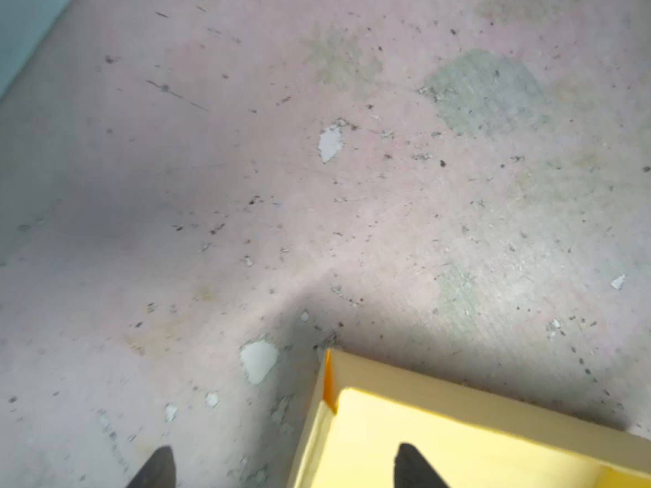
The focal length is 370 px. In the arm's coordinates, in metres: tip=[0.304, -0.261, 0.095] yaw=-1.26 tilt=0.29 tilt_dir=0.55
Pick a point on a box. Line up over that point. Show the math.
Box: at (482, 459)
Where the gripper would land: (290, 328)
Error right in the picture ~ 0.095 m
Error up in the picture ~ -0.061 m
Picture right, in the arm's axes = (cos(yaw), sin(yaw)) = (cos(-1.26), sin(-1.26)) = (0.306, -0.952)
Picture up, in the arm's axes = (-sin(yaw), cos(yaw)) = (0.952, 0.306)
Move = error right * picture right + error up * picture up = 0.095 * (0.306, -0.952) + (-0.061) * (0.952, 0.306) = (-0.029, -0.109) m
Target = tip + move = (0.304, -0.261) + (-0.029, -0.109) = (0.275, -0.370) m
Length of the move = sqrt((-0.029)**2 + (-0.109)**2) = 0.113 m
Already lined up (within 0.02 m)? 0.113 >= 0.02, so no
